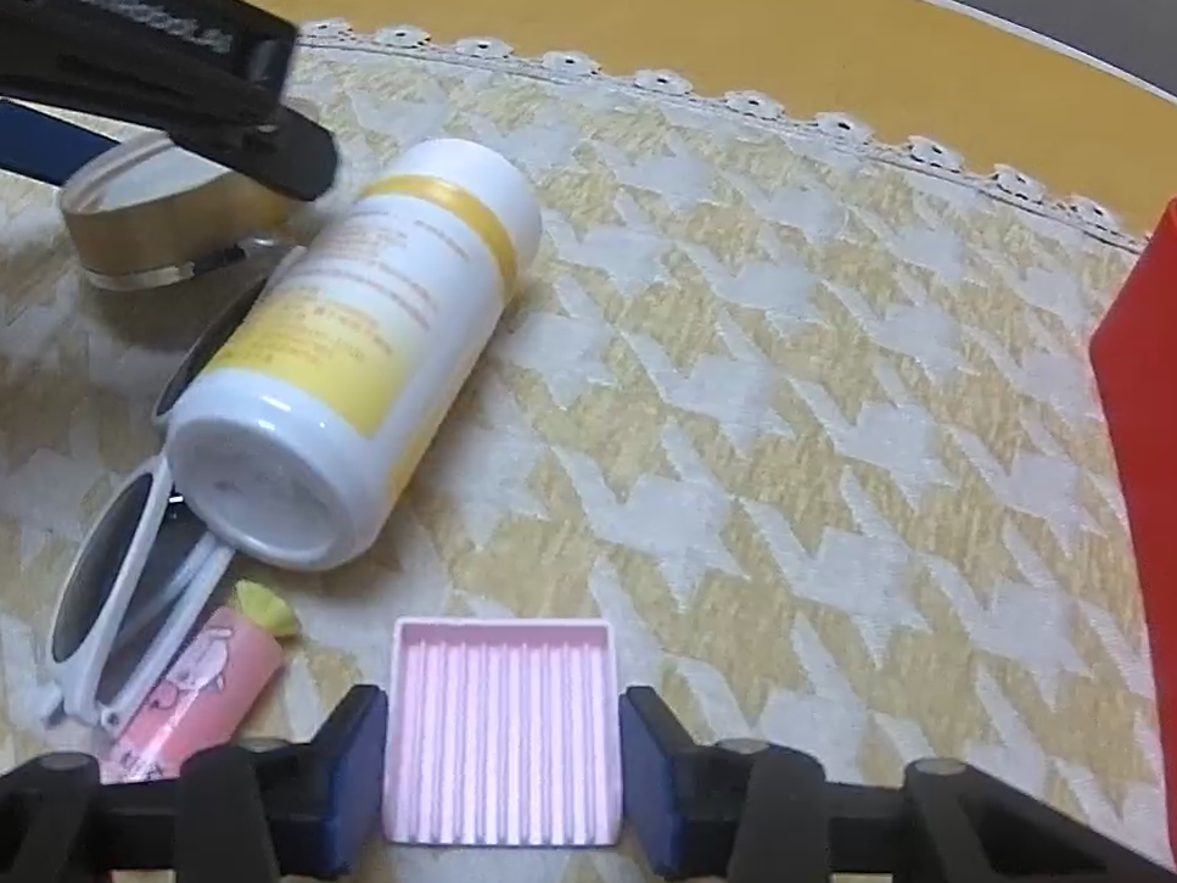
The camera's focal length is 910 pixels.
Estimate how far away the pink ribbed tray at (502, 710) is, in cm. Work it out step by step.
Real size ≈ 4.0 cm
Opposite edges: (502, 846), (504, 620)
Size in pixels = √((504 − 502)² + (846 − 620)²) = 226 px
Depth = focal length × real size / size in pixels = 910 × 4.0 / 226 = 16.1 cm
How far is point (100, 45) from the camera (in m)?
0.118
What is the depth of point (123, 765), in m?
0.150
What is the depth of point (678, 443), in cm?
21.2
